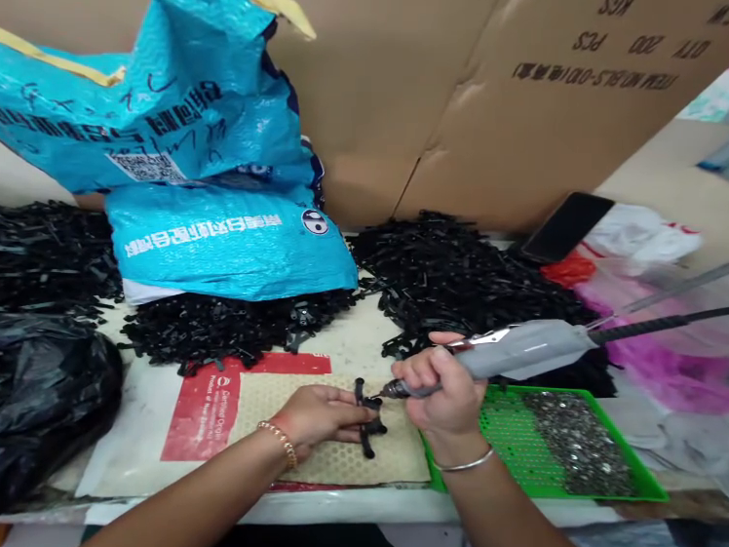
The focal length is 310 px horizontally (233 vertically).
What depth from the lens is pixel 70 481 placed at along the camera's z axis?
0.824ft

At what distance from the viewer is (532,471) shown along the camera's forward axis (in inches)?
15.78

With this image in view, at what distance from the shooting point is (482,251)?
606mm

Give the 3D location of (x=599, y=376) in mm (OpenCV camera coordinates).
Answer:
(334, 201, 531)

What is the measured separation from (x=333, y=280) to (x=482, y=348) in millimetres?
231

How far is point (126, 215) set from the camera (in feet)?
1.204

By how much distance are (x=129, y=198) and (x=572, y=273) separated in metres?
0.795

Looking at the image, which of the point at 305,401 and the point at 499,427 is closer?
the point at 305,401

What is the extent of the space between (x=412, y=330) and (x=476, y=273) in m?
0.163

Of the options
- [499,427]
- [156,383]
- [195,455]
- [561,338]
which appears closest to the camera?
[561,338]

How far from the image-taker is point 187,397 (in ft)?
1.150

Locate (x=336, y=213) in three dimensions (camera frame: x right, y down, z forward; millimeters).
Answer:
(-62, -165, 651)

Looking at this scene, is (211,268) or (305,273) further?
(305,273)

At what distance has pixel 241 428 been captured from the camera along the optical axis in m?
0.326

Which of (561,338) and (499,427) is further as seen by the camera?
(499,427)

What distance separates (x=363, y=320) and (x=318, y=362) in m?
0.130

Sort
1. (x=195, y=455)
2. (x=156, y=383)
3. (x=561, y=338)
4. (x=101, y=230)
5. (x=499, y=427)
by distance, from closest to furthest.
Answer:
(x=561, y=338), (x=195, y=455), (x=156, y=383), (x=499, y=427), (x=101, y=230)

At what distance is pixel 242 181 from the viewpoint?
1.503 ft

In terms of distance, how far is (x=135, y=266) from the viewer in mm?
364

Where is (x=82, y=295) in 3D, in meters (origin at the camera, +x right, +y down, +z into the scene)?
(-0.456, 0.047, 0.409)

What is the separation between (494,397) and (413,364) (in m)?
0.235

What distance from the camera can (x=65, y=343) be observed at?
25.8cm

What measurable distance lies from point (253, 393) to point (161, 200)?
0.361m
